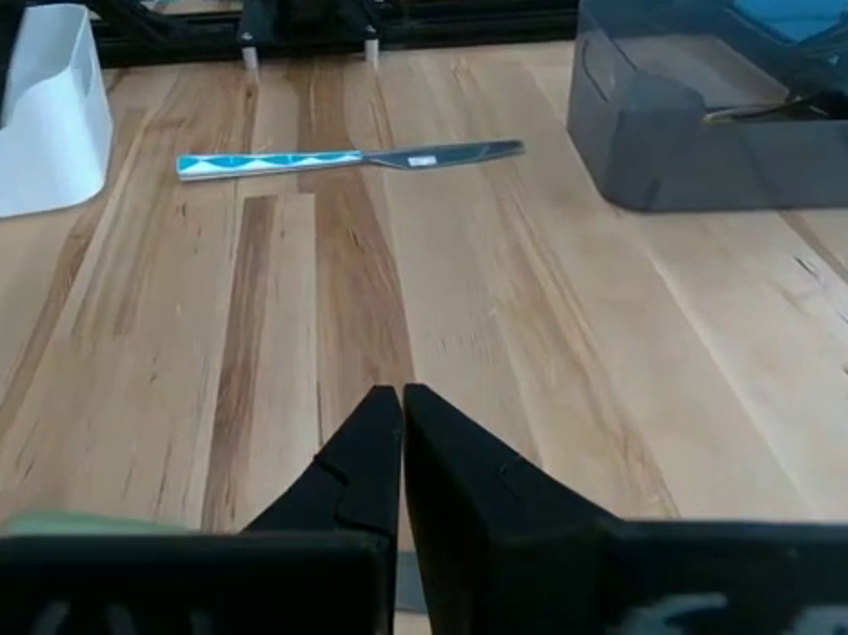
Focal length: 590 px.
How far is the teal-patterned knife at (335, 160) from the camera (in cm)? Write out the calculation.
Physical size ~ 22.8 cm
Opposite edges: (176, 168), (519, 152)
Apparent size = sqrt((519 - 176)**2 + (168 - 152)**2) = 343 px
Depth = focal length * physical size / apparent size = 590 * 22.8 / 343 = 39.2 cm
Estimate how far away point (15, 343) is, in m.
0.289
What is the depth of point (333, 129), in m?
0.427
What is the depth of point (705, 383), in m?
0.254
